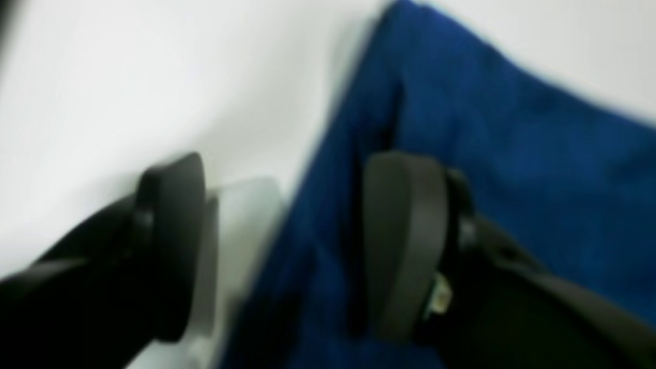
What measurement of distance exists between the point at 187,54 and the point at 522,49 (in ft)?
0.412

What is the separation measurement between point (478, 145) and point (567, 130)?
0.040m

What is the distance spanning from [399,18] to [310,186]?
6.6 centimetres

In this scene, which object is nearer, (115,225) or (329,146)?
(115,225)

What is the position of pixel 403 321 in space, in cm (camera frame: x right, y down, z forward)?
(1.6, 2.9, 9.2)

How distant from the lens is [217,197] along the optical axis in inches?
5.81

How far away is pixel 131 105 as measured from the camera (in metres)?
0.138

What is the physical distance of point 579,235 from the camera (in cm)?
18.2

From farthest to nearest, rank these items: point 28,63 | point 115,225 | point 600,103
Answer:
point 600,103 → point 28,63 → point 115,225

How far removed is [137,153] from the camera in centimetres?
13.9

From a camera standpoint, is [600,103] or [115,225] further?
[600,103]

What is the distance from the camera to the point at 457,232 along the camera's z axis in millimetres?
88

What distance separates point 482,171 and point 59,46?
15.0 centimetres

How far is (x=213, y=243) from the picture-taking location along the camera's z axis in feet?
0.486

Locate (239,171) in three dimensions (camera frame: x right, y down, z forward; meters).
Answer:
(-0.030, -0.004, 0.149)

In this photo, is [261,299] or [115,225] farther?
[261,299]

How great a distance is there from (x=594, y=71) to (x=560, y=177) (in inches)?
1.84

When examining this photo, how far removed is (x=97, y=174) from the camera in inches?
5.34

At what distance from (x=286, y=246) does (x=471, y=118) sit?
0.278ft

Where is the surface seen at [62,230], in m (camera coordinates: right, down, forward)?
(-0.084, 0.014, 0.133)

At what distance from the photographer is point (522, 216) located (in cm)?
17.3

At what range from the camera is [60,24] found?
5.14 inches

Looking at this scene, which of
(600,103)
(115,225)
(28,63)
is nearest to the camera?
(115,225)
